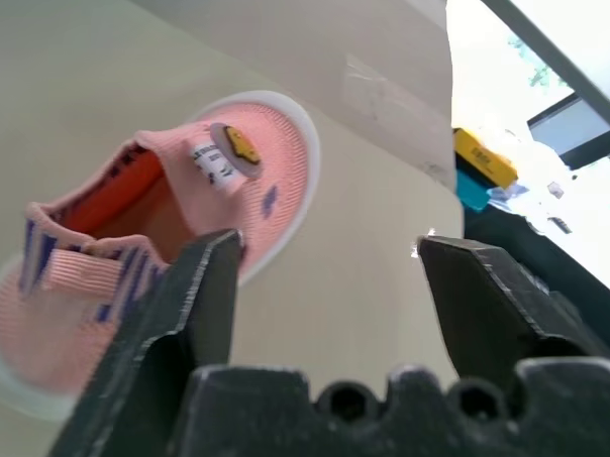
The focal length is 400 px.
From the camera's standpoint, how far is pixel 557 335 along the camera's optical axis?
0.07 metres

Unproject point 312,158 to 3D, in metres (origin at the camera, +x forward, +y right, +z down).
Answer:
(0.202, 0.004, -0.035)

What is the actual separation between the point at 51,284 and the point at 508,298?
11.9cm

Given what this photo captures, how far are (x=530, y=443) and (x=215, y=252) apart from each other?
0.218 feet

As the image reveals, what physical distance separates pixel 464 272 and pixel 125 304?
95 mm

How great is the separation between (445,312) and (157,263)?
0.08m

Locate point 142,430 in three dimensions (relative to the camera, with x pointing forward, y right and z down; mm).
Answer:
(62, -25, 32)

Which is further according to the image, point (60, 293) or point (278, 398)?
point (60, 293)

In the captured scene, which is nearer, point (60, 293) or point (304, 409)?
point (304, 409)

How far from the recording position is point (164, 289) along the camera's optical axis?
70 mm

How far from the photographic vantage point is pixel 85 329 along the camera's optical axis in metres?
0.12

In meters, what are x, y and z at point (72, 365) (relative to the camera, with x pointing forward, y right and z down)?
(0.130, -0.077, 0.046)

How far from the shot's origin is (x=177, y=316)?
6.5 centimetres

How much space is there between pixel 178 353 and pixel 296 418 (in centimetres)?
2.4

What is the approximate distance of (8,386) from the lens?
5.21 inches

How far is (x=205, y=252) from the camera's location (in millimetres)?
85

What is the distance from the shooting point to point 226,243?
0.11 meters

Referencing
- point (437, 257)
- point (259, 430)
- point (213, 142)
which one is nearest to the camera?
point (259, 430)

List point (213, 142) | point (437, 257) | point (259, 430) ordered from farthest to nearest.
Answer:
point (213, 142)
point (437, 257)
point (259, 430)

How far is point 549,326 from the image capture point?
0.07 meters

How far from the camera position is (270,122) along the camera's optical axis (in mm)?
198

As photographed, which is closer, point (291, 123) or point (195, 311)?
point (195, 311)

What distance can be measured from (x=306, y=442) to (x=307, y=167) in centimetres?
16.0
